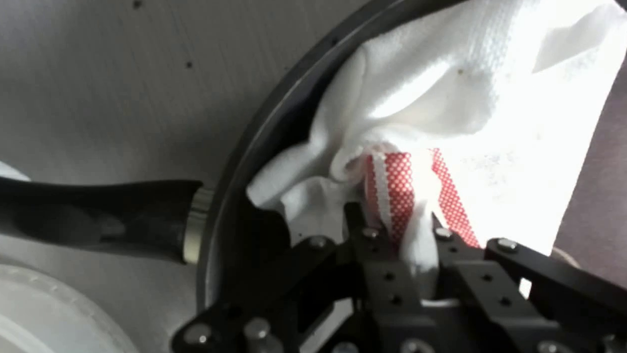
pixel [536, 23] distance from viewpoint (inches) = 5.5
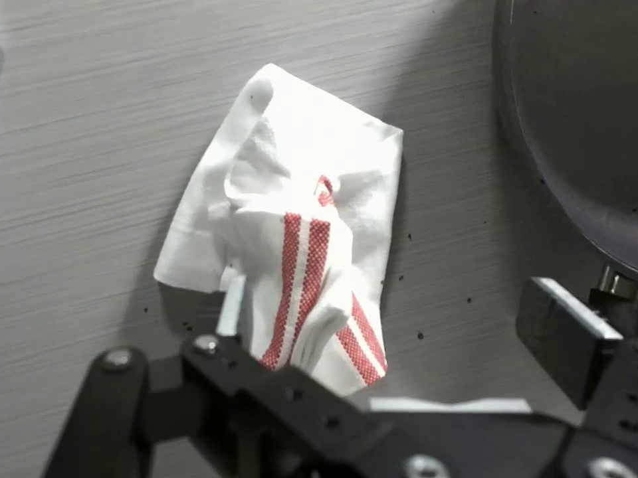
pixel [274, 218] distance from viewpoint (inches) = 9.2
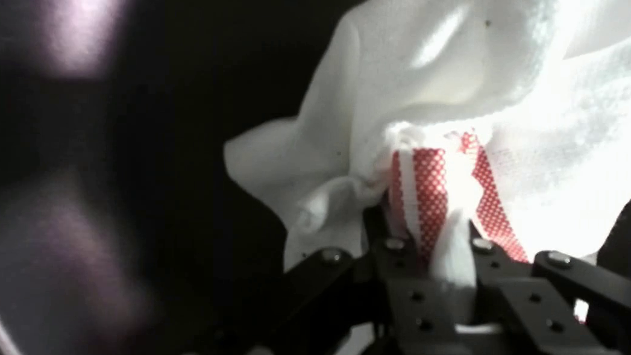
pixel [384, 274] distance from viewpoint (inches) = 4.4
